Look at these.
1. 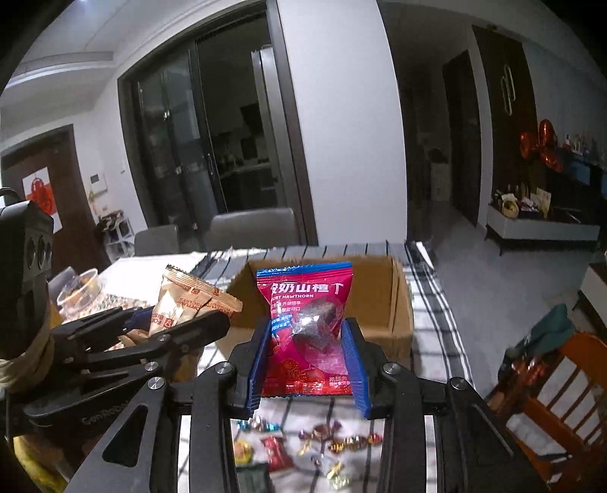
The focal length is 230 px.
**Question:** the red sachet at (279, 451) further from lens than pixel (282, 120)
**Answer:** nope

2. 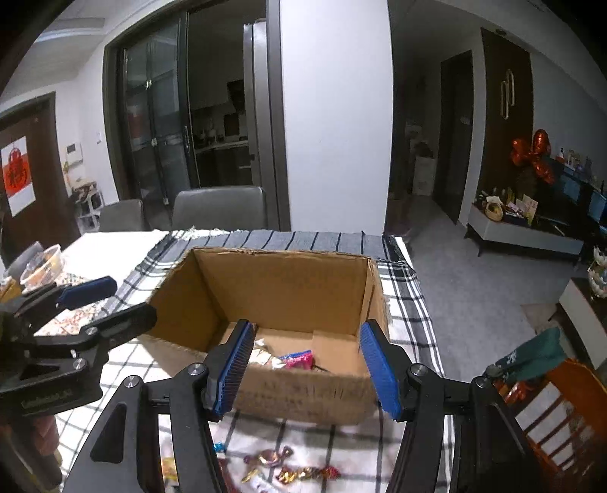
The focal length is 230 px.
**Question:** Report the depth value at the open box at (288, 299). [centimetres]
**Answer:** 31

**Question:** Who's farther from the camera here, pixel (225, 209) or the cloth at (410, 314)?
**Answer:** pixel (225, 209)

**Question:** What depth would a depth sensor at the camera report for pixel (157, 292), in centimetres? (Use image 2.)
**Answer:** 22

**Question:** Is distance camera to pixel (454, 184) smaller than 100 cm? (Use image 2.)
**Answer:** nope

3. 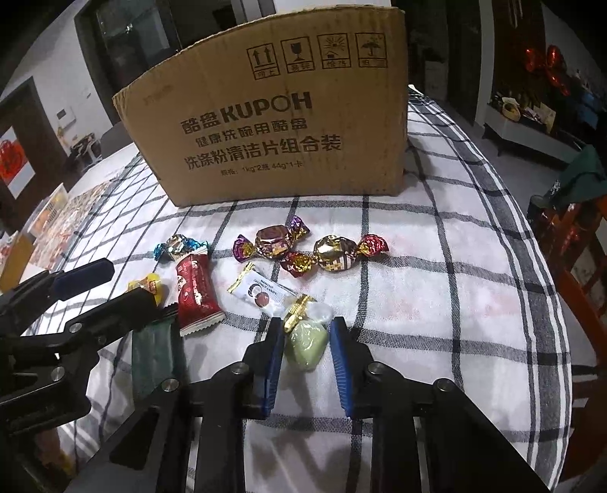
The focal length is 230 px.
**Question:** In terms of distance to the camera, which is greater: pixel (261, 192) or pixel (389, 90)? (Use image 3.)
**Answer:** pixel (261, 192)

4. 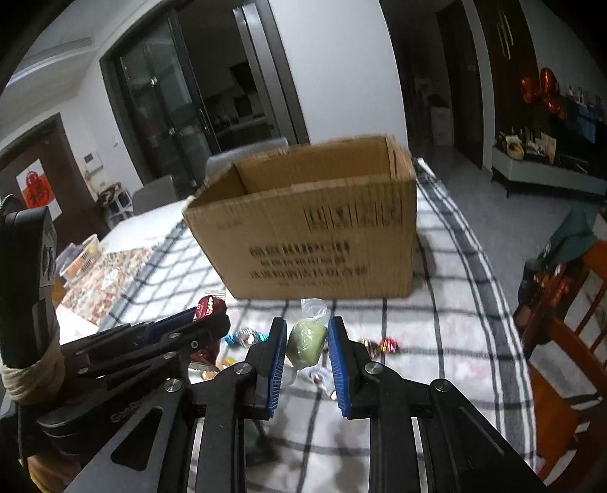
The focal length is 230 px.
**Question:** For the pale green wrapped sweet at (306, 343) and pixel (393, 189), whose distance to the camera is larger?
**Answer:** pixel (393, 189)

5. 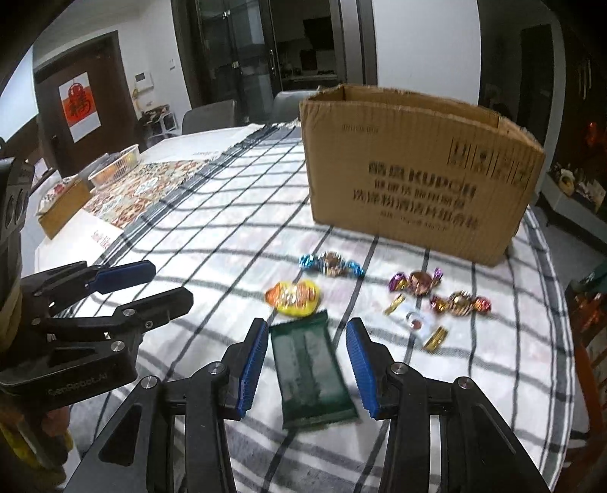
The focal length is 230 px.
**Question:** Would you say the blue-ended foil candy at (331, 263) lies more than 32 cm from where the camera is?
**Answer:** nope

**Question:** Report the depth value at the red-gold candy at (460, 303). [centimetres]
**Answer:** 17

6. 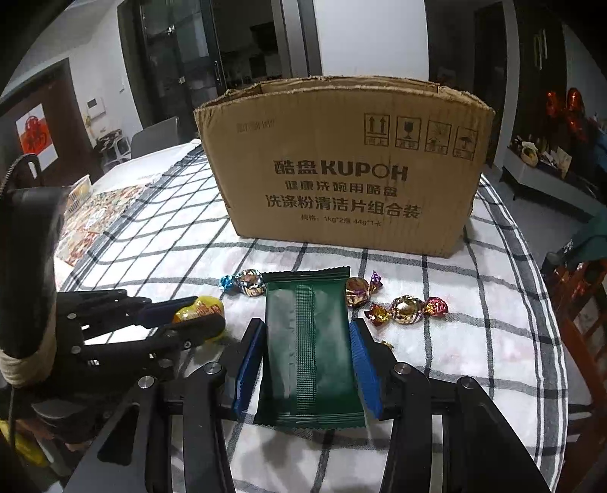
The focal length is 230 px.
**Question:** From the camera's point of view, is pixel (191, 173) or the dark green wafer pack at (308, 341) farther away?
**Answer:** pixel (191, 173)

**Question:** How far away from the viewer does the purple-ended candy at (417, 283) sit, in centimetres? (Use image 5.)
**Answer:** 20

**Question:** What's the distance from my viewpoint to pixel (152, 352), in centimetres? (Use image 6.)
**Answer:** 9

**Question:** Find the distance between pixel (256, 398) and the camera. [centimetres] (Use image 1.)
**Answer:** 7

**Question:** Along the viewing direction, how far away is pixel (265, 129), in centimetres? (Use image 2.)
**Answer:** 128

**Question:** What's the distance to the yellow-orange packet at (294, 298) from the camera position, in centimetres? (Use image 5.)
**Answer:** 20

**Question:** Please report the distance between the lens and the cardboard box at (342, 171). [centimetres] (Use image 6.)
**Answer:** 17

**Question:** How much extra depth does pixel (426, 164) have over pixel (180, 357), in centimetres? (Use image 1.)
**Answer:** 278

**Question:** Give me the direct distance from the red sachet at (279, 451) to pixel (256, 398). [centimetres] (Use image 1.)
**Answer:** 24

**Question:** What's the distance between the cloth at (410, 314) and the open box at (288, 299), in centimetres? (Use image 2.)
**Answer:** 22

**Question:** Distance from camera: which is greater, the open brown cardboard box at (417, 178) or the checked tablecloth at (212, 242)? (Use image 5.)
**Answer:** checked tablecloth

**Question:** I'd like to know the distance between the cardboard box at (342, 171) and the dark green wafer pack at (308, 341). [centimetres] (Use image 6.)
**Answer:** 12

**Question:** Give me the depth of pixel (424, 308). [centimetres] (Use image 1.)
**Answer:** 42

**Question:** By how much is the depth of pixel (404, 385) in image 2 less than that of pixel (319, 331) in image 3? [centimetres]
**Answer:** 6

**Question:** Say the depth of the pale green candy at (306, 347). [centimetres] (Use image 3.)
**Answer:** 12

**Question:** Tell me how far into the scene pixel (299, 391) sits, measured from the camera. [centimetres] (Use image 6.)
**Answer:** 10

